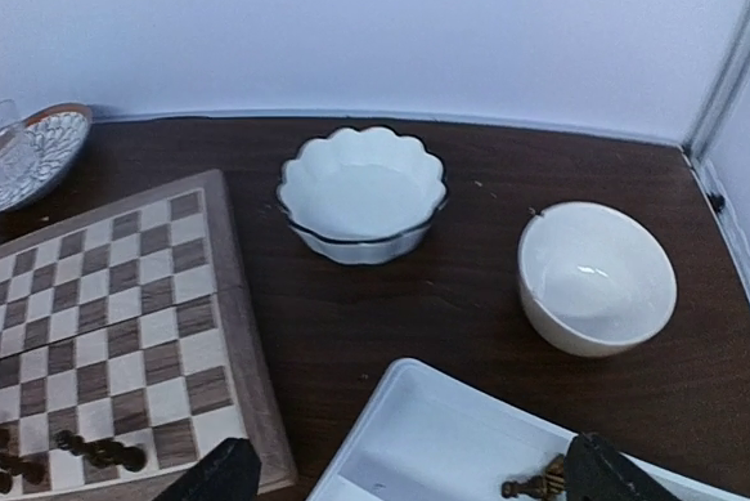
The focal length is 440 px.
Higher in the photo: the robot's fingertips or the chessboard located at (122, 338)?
the chessboard located at (122, 338)
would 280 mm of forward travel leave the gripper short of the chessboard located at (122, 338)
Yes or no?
no
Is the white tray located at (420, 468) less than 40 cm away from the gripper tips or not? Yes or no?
yes
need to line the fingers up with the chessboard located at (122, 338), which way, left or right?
left
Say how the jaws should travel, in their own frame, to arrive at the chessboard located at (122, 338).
left 211 mm, down 93 mm and forward 153 mm
